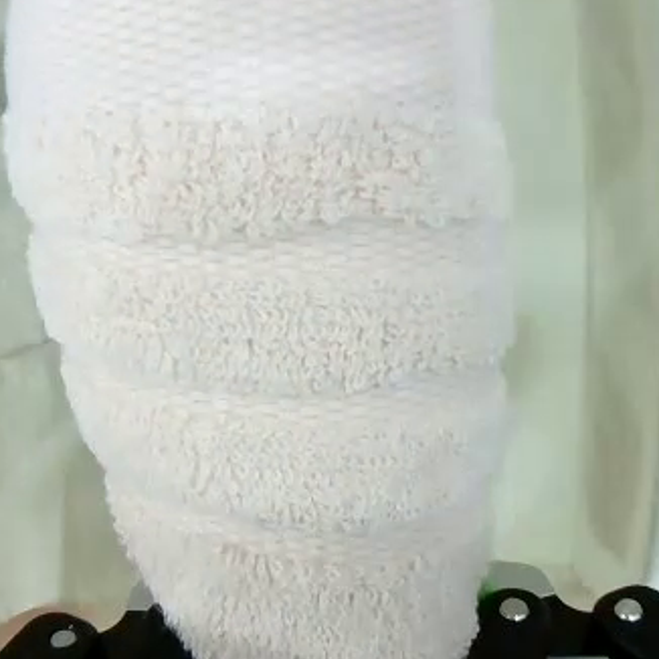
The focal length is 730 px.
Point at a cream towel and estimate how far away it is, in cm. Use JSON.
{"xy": [273, 334], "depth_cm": 8.1}
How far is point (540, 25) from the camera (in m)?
0.24
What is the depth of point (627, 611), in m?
0.10
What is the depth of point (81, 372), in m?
0.09
